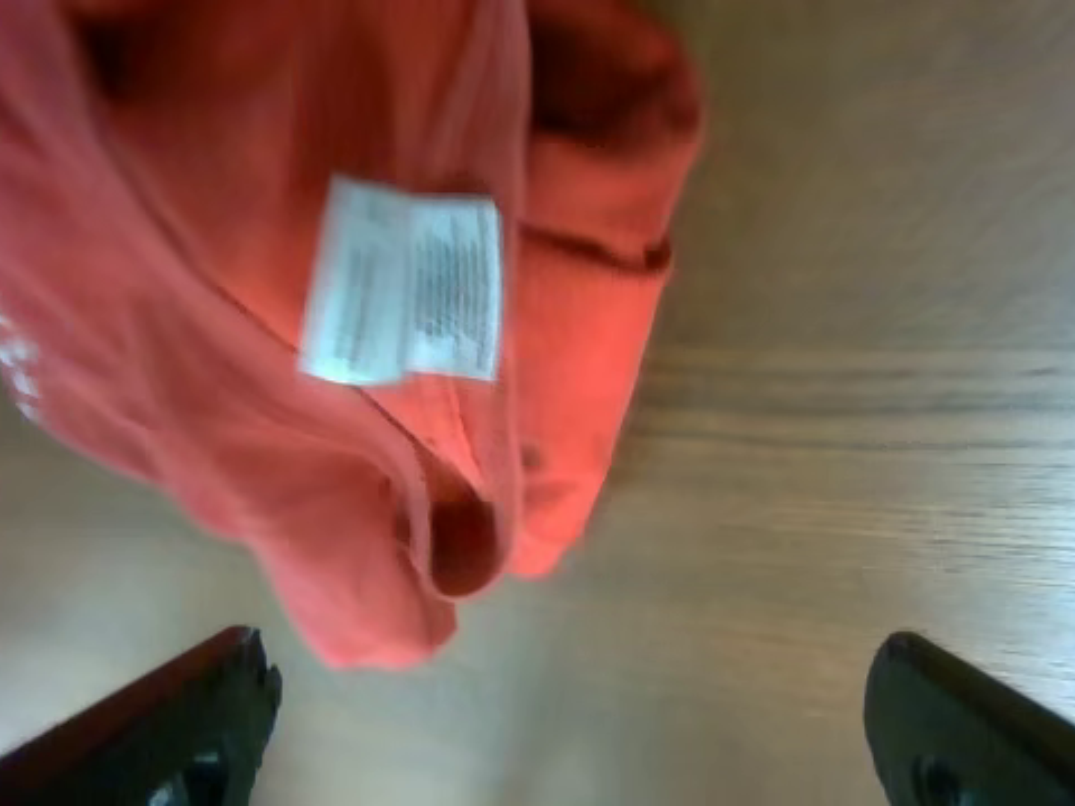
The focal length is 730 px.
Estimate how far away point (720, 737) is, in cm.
25.7
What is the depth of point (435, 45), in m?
0.139
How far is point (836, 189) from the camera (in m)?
0.157
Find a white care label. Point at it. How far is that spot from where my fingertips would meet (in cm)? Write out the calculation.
Where the fingertips would meet: at (567, 667), depth ≈ 9.5 cm
White care label: at (404, 301), depth ≈ 14.0 cm
Ahead = object depth − fingertip depth = 14.0 − 9.5 = 4.5 cm
Right of the fingertips ≈ -3.2 cm
Down from the fingertips ≈ -5.4 cm
Distance = √(ahead² + right² + down²) = √(4.5² + (-3.2)² + (-5.4)²) = 7.7 cm
